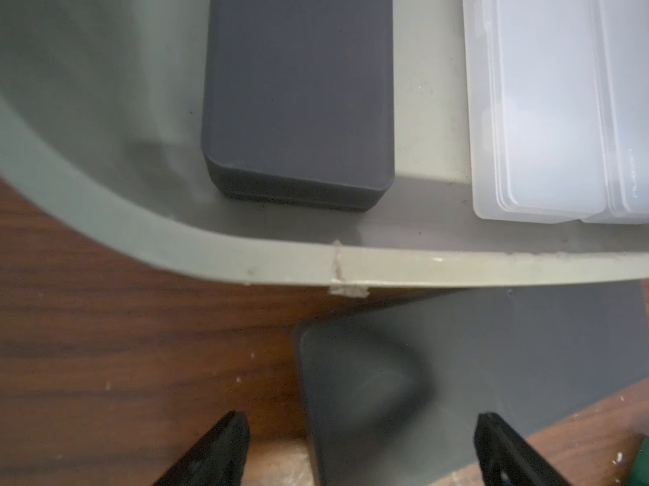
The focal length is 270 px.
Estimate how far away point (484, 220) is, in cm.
15.5
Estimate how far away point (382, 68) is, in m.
0.110
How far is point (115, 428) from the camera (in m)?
0.097
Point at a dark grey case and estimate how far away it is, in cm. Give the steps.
Location: (297, 117)
Edges: (204, 105), (392, 105)
Size in the image = 392 - 204 = 188 px
Real size ~ 6.8 cm
Distance from the camera = focal length * real size / size in the image = 270 * 6.8 / 188 = 9.8 cm
